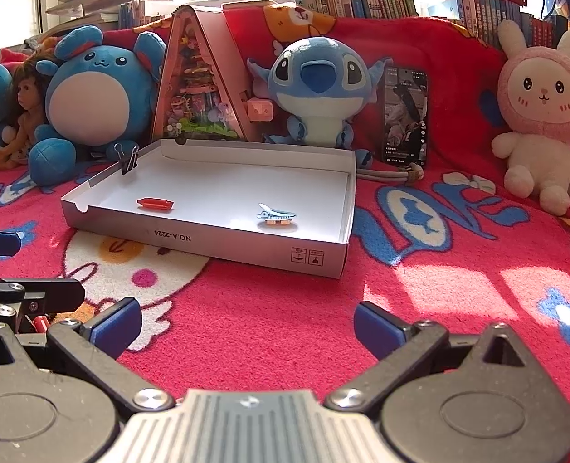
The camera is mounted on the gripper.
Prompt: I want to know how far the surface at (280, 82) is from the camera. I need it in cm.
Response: 43.8 cm

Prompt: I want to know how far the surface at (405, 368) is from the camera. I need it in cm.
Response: 6.9 cm

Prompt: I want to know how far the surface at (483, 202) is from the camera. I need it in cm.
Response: 39.2 cm

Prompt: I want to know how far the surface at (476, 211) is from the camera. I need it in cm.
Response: 37.5 cm

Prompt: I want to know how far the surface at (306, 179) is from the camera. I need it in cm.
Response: 43.5 cm

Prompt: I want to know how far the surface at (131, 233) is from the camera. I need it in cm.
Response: 30.2 cm

